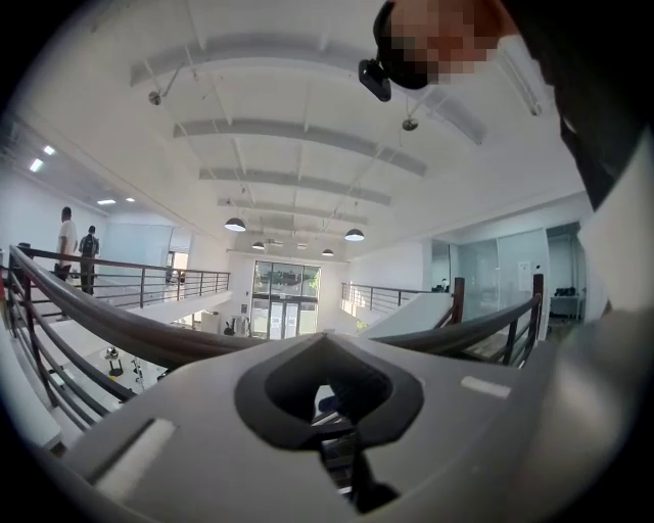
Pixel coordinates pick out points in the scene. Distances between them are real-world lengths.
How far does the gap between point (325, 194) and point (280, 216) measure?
6.007 ft

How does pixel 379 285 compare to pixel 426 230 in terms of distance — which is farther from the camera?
pixel 379 285

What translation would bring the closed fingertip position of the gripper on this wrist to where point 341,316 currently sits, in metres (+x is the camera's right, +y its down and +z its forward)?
(0.588, 2.050, 5.693)

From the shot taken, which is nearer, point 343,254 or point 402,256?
point 402,256

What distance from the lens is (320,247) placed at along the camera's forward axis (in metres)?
5.88

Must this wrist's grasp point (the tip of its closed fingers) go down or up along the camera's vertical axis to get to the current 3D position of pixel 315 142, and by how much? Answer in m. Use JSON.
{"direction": "up", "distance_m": 1.787}

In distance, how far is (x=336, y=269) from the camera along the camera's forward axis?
5.93 metres

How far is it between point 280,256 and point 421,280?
4.53m

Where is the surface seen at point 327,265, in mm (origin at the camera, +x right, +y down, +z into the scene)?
(39, 109, 5840)

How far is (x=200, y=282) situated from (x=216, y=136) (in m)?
3.41

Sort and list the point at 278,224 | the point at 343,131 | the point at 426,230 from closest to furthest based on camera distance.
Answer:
the point at 343,131 → the point at 426,230 → the point at 278,224

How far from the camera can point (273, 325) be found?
5.50m

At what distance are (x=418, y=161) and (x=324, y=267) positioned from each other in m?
4.46

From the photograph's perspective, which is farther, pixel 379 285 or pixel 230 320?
pixel 230 320

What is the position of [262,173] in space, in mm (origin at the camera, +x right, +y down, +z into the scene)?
(-1330, -1848, 2806)

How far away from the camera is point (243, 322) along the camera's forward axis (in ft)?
17.31

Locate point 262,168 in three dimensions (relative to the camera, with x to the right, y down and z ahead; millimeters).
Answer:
(-1276, -1875, 2663)

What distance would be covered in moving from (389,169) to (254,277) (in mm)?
5399

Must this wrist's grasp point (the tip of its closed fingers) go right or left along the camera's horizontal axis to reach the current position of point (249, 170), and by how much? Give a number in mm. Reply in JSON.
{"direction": "left", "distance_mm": 1571}

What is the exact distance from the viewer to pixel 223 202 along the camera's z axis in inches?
143.70

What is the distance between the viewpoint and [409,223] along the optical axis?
2.84 meters

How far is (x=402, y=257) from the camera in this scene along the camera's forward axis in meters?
3.17

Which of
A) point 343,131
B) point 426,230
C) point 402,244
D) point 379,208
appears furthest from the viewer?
point 379,208

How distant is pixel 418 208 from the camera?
258.2cm

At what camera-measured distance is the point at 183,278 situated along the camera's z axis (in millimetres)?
3013

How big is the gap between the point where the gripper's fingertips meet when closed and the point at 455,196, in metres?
2.75

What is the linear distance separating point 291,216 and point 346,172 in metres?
2.37
